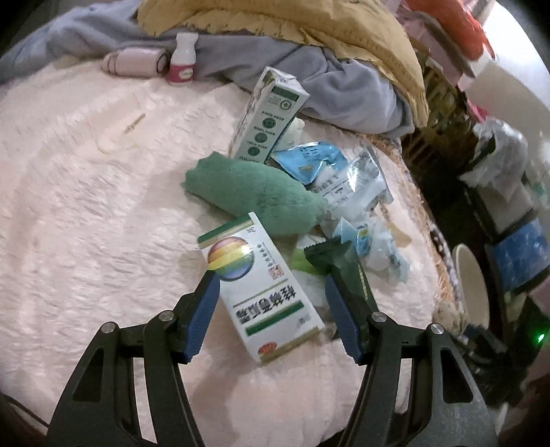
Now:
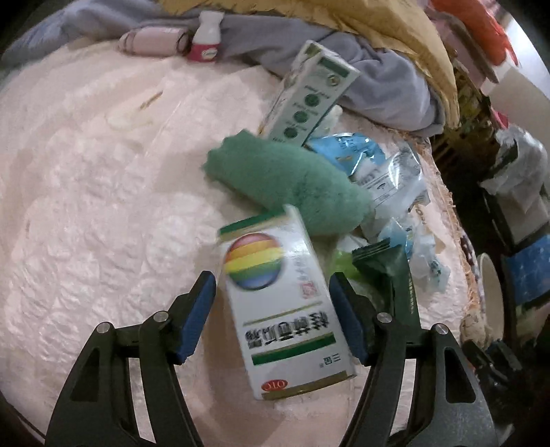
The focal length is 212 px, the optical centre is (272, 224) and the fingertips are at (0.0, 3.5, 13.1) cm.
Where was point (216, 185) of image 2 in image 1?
[194, 199]
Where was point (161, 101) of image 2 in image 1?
[144, 124]
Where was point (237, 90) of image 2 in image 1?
[211, 110]
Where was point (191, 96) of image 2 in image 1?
[171, 118]
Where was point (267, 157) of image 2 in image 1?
[233, 175]
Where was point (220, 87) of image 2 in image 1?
[196, 108]
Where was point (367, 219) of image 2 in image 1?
[322, 221]
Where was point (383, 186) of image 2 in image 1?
[341, 190]
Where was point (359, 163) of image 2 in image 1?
[319, 171]
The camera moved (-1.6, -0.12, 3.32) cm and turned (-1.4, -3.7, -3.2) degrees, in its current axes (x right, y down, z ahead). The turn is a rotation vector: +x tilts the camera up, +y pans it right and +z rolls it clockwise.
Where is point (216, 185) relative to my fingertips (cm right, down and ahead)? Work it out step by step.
In image 1: (194, 199)
Lens distortion: small
Without the rotation = (194, 199) rotated by (1.4, 3.7, 3.2) degrees = (211, 190)
Disparity in x = 211 - 216 = -5 px, too small to triangulate
Depth by eye: about 16.7 cm
Right of the camera: about -4.6 cm
Down from the camera: about -3.2 cm
Offset = (right, down, depth) - fingertips = (-4.6, -3.2, 16.7) - (0.0, 3.5, 13.1) = (-4.6, -6.7, 3.6) cm
Between the fingers? no
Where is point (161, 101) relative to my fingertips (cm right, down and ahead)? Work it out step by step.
In image 1: (144, 124)
Lens distortion: too large to triangulate
Depth by eye: about 20.4 cm
Right of the camera: about -13.8 cm
Down from the camera: about -15.2 cm
Offset = (right, down, depth) - fingertips = (-13.8, -15.2, 20.4) - (0.0, 3.5, 13.1) = (-13.8, -18.7, 7.3) cm
Between the fingers? no
